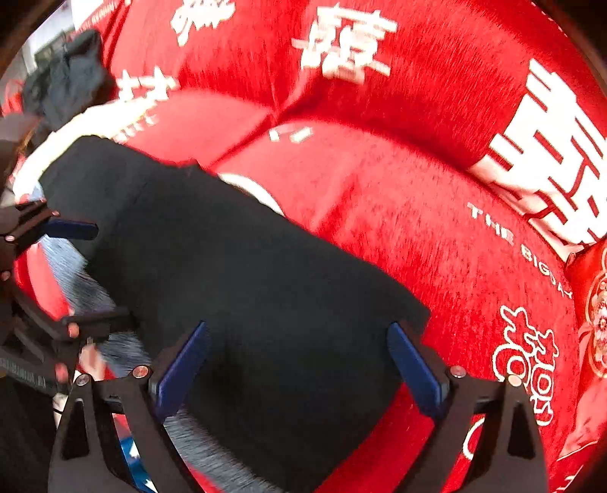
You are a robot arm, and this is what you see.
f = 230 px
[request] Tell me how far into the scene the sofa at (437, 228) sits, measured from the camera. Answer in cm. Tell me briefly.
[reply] Somewhere near 21.9 cm.
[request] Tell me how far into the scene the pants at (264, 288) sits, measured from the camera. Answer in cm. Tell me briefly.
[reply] Somewhere near 13.6 cm.
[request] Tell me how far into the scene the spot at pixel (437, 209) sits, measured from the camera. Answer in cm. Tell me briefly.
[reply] Somewhere near 23.6 cm.
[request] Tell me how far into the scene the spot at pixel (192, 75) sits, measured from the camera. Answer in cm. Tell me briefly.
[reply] Somewhere near 34.9 cm.
